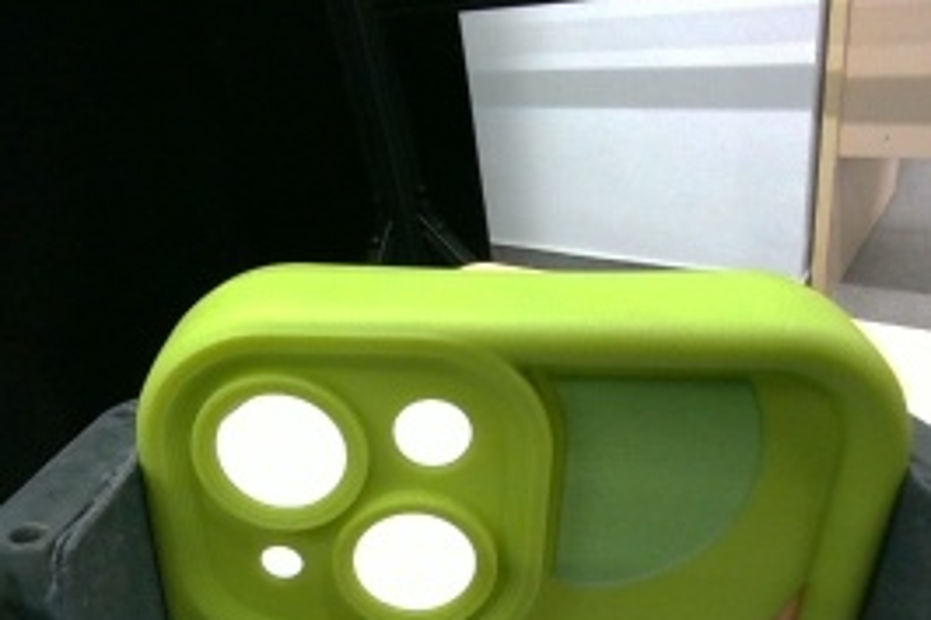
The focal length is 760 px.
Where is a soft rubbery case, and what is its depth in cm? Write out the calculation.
Location: (519, 485)
Opposite edges: (155, 534), (880, 534)
Size in pixels = 880 − 155 = 725 px
Physical size ≈ 7.5 cm
Distance = focal length × physical size / size in pixels = 760 × 7.5 / 725 = 7.9 cm
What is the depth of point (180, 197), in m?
1.362
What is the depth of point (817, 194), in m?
1.378
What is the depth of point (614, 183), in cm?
160.5
